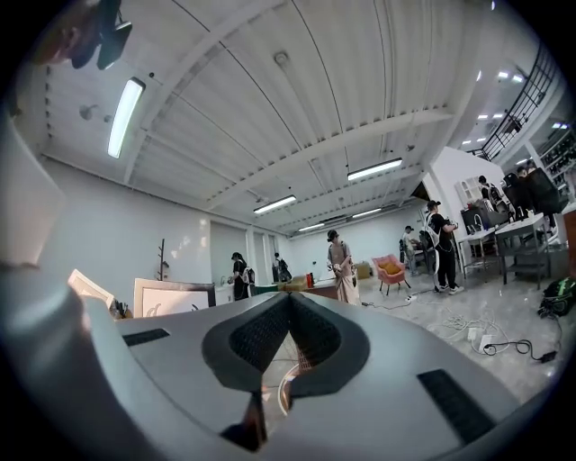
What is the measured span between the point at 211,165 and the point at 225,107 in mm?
1081

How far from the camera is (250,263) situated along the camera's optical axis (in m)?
4.390

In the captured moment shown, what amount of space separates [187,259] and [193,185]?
1603 mm

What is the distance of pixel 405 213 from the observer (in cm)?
442.7

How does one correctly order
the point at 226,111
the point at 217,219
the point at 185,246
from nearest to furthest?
the point at 226,111, the point at 185,246, the point at 217,219

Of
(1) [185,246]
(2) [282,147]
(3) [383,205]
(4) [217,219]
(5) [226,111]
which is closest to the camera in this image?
(5) [226,111]

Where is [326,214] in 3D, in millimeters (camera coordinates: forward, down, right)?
(5027, -442, 1376)

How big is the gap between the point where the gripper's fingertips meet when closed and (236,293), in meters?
3.265

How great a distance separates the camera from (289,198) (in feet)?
9.873

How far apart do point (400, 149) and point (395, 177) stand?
985 mm

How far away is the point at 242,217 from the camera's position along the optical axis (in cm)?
425.5

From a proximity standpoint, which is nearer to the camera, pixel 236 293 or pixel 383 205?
pixel 236 293

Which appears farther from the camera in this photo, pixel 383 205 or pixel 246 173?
pixel 383 205

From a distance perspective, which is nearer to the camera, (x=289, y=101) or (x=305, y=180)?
(x=289, y=101)

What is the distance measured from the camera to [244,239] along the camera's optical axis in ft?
15.006

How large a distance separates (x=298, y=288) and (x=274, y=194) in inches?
114.76

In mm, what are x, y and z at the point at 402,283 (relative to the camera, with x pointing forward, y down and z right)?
(2764, 1463, 2908)

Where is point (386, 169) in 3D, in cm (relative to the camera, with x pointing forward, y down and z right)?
(283.2, -141.3, 240.8)

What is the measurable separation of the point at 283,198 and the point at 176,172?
222.7 centimetres

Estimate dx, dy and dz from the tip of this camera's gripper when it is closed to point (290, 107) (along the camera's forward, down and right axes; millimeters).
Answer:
(1255, -1516, 12)

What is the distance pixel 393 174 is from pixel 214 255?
5.186 m

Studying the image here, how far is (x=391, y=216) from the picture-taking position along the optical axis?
4644 millimetres

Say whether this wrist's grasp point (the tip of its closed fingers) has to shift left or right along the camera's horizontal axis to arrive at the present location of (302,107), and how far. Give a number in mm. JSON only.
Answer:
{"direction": "right", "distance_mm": 169}

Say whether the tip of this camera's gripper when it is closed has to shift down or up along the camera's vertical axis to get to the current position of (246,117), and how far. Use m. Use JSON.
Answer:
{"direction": "up", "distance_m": 1.422}

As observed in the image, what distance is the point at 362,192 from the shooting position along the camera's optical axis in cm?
386.7

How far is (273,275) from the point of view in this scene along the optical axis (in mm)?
5028

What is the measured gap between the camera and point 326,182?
3170 millimetres
